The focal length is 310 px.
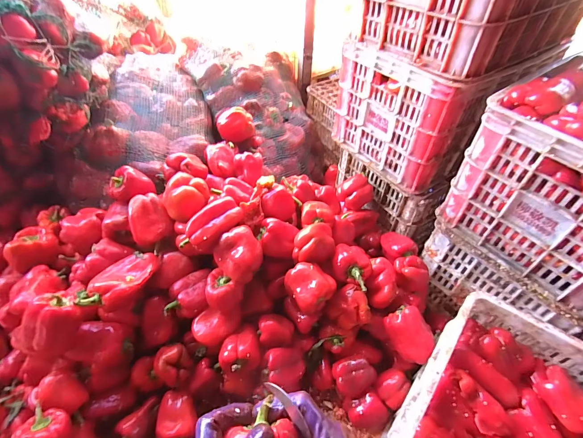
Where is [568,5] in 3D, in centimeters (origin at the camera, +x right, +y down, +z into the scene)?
(56.8, -43.8, 63.6)

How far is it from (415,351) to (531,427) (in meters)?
0.209

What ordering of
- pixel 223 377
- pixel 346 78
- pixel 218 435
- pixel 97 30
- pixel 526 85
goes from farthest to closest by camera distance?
pixel 97 30, pixel 346 78, pixel 223 377, pixel 526 85, pixel 218 435

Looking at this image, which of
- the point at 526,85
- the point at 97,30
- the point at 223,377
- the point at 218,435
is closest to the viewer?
the point at 218,435

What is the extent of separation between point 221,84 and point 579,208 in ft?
3.241

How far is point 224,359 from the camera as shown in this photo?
2.104 ft

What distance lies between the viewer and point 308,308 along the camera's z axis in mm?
658

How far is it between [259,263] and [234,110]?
515mm

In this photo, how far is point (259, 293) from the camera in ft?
2.405

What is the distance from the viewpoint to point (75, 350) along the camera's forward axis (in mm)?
637

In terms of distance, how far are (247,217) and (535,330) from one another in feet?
2.033

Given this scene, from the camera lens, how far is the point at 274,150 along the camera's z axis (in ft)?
3.365

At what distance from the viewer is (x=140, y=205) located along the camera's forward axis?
71.5cm

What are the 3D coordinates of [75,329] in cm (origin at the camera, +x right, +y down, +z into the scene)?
(-42.4, 21.6, 60.9)

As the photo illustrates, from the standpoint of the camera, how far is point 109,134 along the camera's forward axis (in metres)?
0.852

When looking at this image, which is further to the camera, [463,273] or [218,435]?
[463,273]

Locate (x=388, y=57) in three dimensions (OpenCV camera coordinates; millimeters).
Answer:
(216, -357, 689)

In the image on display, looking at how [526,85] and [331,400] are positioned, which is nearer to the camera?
[526,85]

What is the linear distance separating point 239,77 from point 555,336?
41.56 inches

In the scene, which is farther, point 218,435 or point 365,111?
point 365,111

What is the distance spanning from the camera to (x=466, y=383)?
1.720ft

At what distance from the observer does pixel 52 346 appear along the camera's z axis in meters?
0.592

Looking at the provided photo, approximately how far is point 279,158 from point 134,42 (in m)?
0.766
